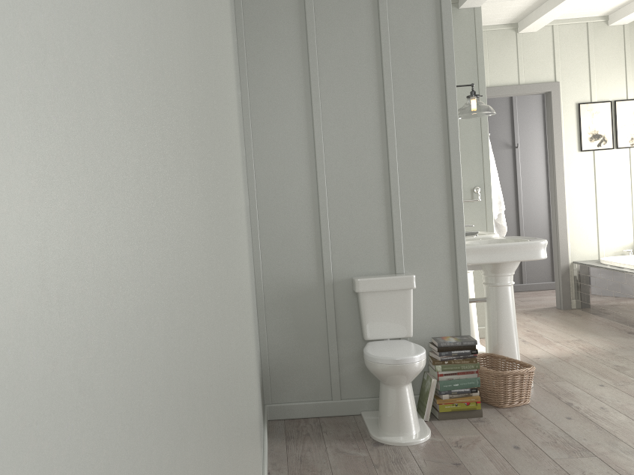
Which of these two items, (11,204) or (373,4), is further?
(373,4)

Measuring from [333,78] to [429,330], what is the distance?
1.50 metres

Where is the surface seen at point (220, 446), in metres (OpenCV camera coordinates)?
(-0.16, 0.35, 1.08)

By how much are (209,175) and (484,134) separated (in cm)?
463

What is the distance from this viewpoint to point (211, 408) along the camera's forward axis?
0.99 m

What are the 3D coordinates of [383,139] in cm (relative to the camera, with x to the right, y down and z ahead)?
(36, -54, 373)

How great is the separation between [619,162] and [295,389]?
450cm

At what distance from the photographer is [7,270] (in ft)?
0.85

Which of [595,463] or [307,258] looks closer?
[595,463]

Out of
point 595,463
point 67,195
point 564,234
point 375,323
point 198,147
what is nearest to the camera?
point 67,195

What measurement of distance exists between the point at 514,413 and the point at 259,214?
1.75m

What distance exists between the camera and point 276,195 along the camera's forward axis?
370 centimetres

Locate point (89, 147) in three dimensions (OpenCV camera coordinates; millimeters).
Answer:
(-141, -56, 399)

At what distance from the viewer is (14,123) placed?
0.91 feet

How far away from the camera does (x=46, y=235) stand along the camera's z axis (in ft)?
1.01

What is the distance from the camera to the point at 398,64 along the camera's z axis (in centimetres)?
371

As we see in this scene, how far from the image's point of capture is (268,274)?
3.71 meters

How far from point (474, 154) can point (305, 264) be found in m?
2.42

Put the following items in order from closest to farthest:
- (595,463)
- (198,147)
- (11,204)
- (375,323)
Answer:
1. (11,204)
2. (198,147)
3. (595,463)
4. (375,323)

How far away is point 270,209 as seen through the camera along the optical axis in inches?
146

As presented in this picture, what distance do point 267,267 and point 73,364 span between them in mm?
3380

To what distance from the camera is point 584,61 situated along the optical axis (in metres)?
6.63
